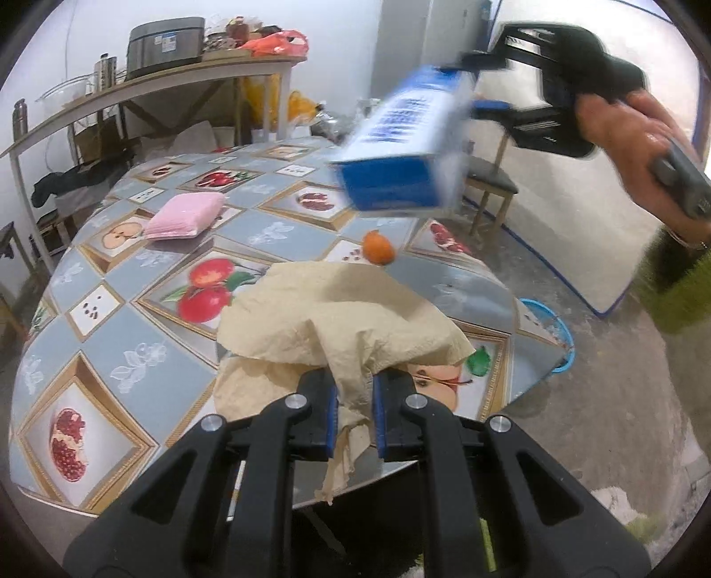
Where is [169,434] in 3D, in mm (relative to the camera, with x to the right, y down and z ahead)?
(-124, 99, 127)

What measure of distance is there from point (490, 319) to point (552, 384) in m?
0.784

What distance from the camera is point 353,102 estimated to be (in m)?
1.893

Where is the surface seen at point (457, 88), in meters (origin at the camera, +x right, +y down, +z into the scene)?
(0.061, -0.118, 0.127)

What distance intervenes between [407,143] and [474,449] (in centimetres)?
10.7

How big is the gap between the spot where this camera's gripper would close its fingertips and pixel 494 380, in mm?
133

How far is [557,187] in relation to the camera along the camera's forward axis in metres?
1.104

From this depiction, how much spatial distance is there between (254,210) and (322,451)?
13.58 inches

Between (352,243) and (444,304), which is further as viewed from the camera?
(352,243)

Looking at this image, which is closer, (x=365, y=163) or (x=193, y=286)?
(x=365, y=163)

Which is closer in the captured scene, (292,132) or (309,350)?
(309,350)

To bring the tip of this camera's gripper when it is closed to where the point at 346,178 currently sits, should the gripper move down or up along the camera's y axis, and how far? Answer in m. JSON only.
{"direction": "up", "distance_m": 0.079}

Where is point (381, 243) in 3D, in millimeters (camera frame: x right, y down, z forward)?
(25, -42, 284)

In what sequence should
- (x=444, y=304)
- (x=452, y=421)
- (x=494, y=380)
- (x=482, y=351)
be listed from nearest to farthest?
(x=452, y=421), (x=494, y=380), (x=482, y=351), (x=444, y=304)

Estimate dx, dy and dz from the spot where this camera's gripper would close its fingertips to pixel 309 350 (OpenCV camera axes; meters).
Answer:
(-0.019, -0.007, -0.022)

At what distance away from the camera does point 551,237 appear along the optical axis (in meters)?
1.212

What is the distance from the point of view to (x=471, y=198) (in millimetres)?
1689

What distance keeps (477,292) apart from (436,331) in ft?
0.587

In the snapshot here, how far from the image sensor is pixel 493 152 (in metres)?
1.439

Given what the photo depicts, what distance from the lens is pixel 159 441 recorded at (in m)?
0.121

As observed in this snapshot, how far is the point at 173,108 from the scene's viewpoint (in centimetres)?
111.3

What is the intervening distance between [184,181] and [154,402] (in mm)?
438

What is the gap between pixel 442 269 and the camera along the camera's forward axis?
28.8 centimetres

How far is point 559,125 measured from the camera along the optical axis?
0.160 metres

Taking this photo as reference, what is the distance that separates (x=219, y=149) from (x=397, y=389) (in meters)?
0.758

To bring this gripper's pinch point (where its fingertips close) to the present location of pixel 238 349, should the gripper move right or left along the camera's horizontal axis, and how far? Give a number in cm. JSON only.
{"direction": "left", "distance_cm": 5.5}

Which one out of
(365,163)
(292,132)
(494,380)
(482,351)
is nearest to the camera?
(365,163)
